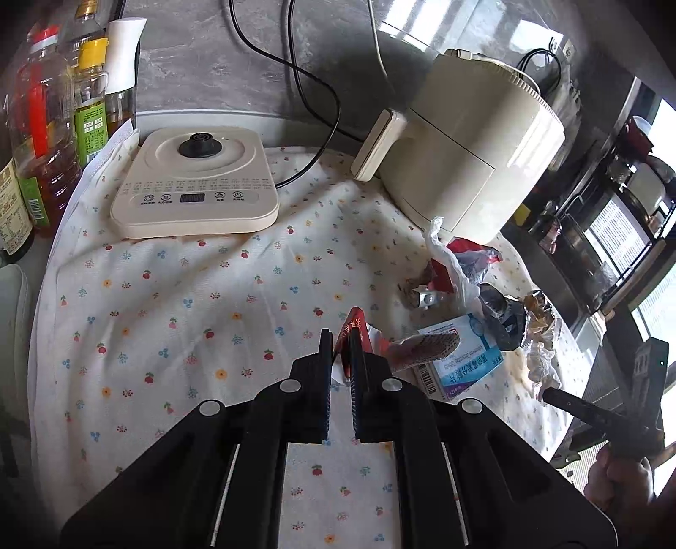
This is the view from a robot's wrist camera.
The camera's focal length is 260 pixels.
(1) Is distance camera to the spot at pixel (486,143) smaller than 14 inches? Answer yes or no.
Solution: Yes.
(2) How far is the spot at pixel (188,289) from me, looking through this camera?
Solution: 6.9 inches.
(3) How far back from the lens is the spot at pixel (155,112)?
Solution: 10.3 inches.
